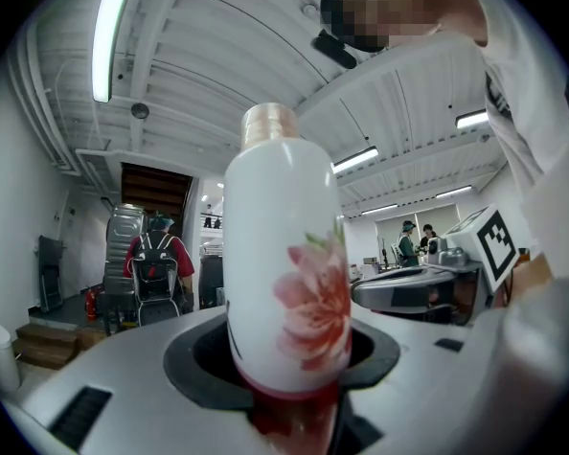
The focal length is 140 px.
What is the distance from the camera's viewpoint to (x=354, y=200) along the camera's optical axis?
180.93 inches

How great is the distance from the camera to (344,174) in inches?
120.68

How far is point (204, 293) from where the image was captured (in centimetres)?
221.3

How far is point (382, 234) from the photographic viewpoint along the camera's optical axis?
5.234 meters

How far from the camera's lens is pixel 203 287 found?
2.248 metres

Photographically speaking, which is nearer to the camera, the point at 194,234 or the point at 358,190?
the point at 194,234

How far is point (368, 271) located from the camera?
369.4 centimetres

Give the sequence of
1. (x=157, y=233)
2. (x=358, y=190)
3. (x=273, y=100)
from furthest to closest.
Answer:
(x=358, y=190), (x=273, y=100), (x=157, y=233)

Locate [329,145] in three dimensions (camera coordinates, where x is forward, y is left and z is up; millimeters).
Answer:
(2192, -736, 1369)

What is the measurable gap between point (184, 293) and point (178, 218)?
2.478 metres

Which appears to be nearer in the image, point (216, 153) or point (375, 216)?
point (216, 153)

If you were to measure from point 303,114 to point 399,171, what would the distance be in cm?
287.9

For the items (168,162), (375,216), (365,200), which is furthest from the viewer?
(375,216)

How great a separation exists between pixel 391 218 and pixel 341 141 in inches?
179.92

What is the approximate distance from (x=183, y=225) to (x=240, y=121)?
2.507m

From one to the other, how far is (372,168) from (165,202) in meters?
4.352

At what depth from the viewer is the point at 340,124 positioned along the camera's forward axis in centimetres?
175.8

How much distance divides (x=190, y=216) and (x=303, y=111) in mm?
2550

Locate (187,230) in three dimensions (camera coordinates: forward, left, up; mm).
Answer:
(2547, 1914, -42)

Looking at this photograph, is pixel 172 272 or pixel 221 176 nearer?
pixel 172 272

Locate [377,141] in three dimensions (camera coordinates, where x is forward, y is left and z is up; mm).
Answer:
(2022, -1565, 1463)

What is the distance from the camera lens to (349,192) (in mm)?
3961

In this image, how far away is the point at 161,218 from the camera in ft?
3.741
